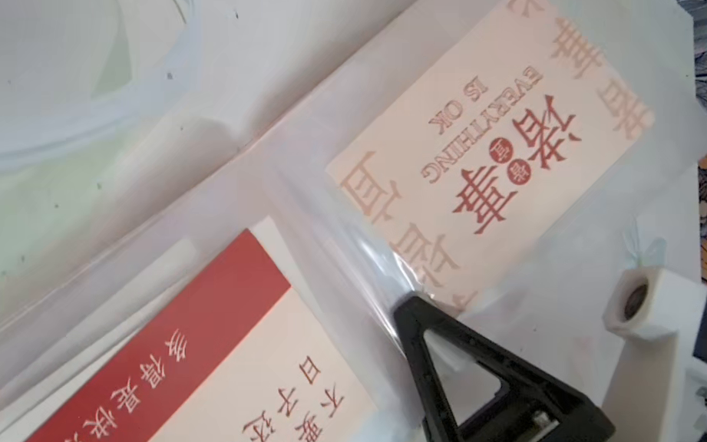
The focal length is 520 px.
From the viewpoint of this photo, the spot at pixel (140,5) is 20.9 cm away.
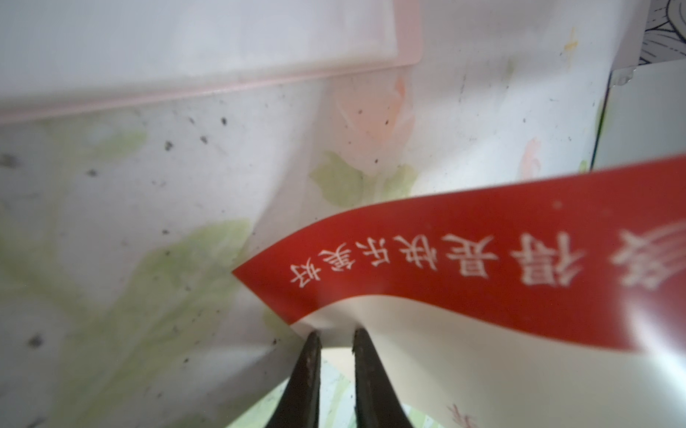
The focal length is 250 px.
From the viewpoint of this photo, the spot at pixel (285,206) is 7.9 cm away.
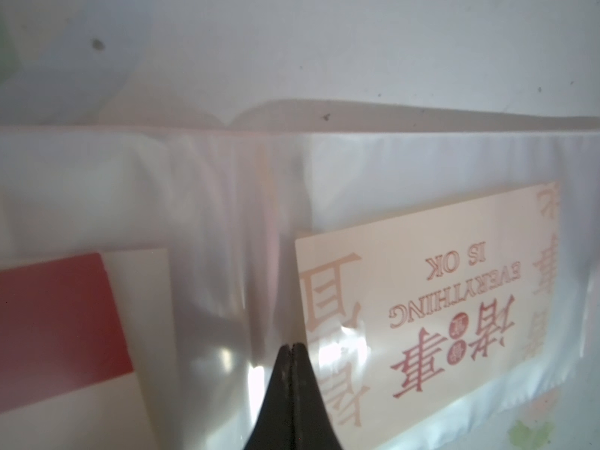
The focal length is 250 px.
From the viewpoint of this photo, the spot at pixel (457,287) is 12.2 cm away.
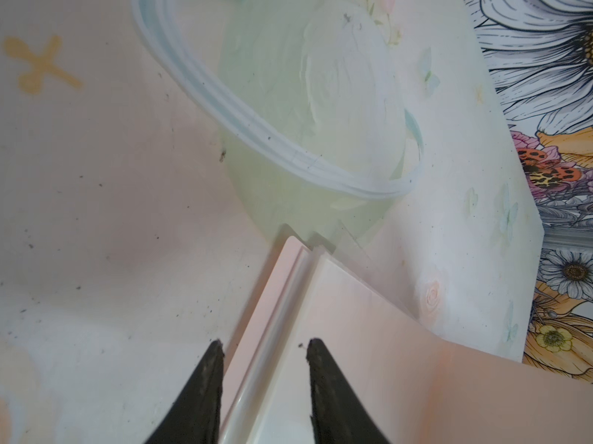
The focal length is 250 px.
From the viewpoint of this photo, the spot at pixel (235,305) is 14.2 cm away.
